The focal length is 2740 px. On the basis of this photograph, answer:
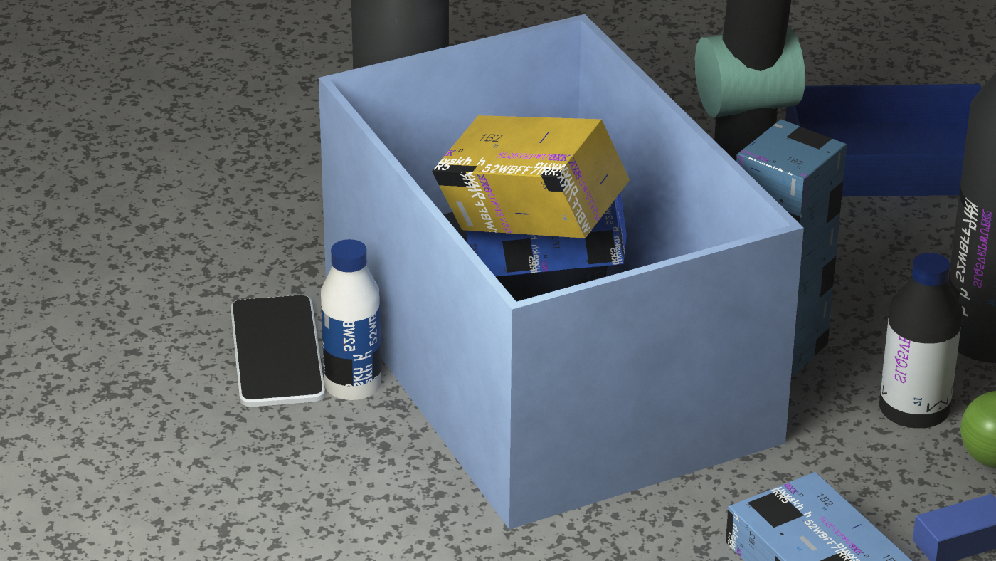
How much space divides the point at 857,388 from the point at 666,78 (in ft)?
1.765

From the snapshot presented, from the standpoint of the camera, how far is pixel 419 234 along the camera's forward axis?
2.242 meters

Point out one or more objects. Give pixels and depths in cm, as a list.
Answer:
- tray [893, 134]: 271.3 cm

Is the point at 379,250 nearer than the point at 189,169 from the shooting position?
Yes

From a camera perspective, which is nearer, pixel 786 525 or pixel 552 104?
pixel 786 525

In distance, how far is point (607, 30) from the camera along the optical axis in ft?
9.458

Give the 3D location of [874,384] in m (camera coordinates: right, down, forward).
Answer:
(0.328, 0.091, 2.385)

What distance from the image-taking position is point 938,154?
8.544ft

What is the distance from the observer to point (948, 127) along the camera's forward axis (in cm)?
272.5

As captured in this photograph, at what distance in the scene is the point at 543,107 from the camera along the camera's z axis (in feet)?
8.187

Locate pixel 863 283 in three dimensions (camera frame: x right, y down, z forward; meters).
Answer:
(0.335, 0.003, 2.509)

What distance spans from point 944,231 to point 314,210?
595 mm

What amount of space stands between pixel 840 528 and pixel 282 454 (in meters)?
0.474

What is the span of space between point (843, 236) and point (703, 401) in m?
0.388

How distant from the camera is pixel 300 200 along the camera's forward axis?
261.6cm

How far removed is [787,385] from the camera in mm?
2280

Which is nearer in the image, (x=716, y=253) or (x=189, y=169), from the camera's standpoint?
(x=716, y=253)

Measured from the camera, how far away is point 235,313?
2.450 meters
